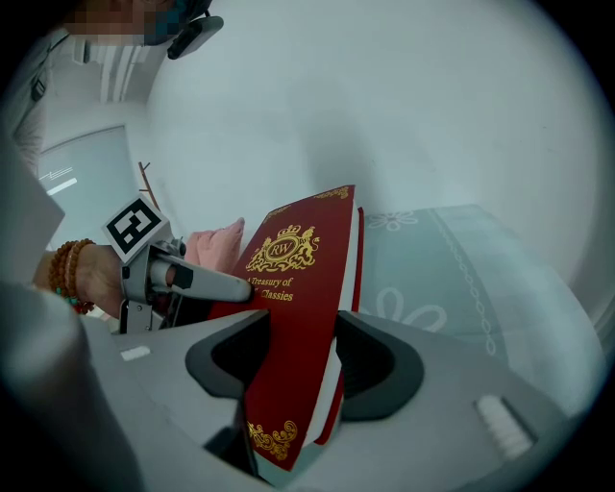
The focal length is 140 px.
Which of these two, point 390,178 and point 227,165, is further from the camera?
point 227,165

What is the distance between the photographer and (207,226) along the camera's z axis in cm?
108.9

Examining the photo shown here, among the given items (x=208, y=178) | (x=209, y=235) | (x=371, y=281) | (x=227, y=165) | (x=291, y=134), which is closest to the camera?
(x=371, y=281)

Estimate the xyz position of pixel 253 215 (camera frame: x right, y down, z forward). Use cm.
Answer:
(-29.5, -15.1, 76.7)

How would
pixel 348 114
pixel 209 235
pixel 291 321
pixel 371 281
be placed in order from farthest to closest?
pixel 209 235 → pixel 348 114 → pixel 371 281 → pixel 291 321

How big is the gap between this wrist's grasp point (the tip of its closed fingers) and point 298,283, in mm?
22

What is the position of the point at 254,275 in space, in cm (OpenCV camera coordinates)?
(-5.0, 3.0, 13.2)

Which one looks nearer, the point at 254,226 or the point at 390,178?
the point at 390,178

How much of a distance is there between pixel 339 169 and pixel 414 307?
463 millimetres

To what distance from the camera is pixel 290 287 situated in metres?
0.109

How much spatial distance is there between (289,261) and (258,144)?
2.136ft

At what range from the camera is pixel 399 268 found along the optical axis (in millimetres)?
293

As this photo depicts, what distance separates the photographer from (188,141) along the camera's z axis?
73.0 centimetres

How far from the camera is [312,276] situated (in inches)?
4.23

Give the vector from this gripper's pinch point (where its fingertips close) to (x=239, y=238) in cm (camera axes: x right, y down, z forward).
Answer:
(-22.0, -6.8, 36.1)

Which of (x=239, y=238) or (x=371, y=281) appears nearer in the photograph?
(x=371, y=281)

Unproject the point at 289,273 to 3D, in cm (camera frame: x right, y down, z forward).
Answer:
(-1.4, 2.5, 11.7)

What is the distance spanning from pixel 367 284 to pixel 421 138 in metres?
0.455

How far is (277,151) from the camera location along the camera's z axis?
534mm

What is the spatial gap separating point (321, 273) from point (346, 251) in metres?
0.025

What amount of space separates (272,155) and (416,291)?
66.3cm

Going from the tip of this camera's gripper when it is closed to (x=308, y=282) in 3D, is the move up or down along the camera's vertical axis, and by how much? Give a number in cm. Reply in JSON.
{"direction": "up", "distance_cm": 2.4}

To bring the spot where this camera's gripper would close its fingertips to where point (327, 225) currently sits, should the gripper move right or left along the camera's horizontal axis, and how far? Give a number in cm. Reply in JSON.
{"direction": "right", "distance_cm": 2.5}

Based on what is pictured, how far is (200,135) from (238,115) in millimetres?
384

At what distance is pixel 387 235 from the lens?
15.21 inches

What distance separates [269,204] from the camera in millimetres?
681

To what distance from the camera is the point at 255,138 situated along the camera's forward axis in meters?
0.543
